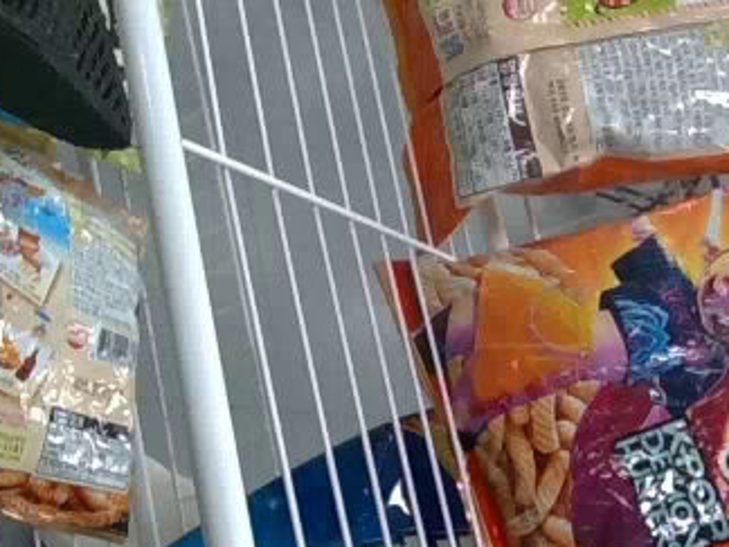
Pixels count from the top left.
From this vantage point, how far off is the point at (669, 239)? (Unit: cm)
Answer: About 36.6 cm
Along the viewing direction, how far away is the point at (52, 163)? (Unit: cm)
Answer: About 53.8 cm
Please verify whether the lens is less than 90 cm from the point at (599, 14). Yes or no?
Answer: Yes
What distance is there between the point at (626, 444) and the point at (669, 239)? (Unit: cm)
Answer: About 9.2 cm
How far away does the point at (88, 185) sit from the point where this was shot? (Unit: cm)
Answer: About 55.7 cm
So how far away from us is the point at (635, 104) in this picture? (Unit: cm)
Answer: About 36.6 cm
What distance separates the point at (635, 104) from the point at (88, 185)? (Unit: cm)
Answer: About 33.5 cm
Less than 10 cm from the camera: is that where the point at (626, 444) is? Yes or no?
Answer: No
